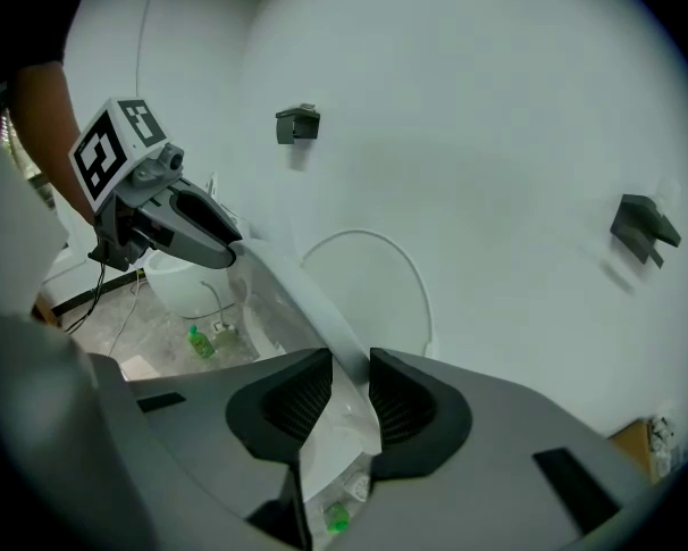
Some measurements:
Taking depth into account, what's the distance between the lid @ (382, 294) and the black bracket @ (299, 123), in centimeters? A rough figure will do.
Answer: About 67 centimeters.
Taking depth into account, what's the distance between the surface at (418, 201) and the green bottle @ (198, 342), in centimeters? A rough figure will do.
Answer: About 112 centimeters.
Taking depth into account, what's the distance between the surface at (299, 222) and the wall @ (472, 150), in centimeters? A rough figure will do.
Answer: About 72 centimeters.
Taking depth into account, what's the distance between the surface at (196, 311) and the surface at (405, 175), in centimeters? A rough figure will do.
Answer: About 127 centimeters.
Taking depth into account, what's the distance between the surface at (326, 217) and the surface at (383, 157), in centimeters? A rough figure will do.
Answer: About 32 centimeters.
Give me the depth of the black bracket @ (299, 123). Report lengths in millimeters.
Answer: About 492 millimeters.
